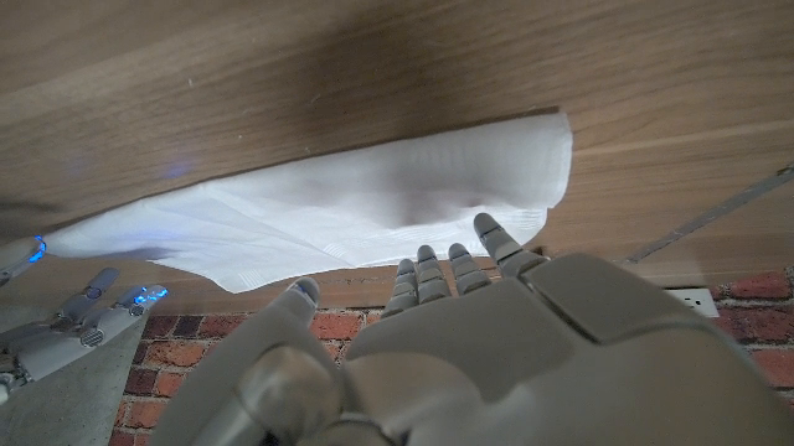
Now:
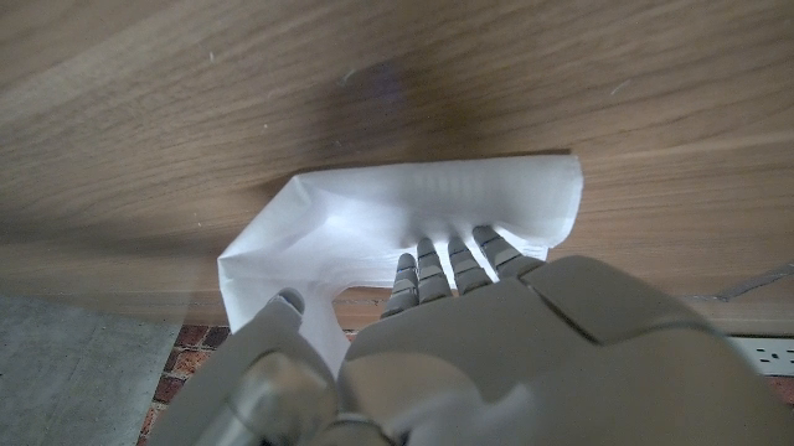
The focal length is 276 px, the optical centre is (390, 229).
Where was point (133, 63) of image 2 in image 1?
[112, 86]
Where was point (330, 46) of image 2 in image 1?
[298, 77]
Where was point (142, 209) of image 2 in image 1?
[111, 208]
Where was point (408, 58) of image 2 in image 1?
[364, 88]
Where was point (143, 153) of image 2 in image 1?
[116, 158]
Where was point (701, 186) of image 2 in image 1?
[599, 178]
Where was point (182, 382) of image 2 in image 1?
[155, 373]
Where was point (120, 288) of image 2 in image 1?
[80, 284]
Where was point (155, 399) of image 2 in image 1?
[127, 392]
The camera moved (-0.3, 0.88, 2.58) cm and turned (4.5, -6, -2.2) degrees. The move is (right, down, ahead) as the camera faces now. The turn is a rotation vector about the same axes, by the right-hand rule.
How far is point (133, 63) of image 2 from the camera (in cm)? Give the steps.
Match in image 1: (112, 86)
Lens distortion: small, but non-square pixels can throw off triangulation
Depth by eye ≈ 10.8 cm
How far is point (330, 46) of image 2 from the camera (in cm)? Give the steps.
Match in image 1: (298, 77)
Lens distortion: small, but non-square pixels can throw off triangulation
Depth by eye ≈ 9.6 cm
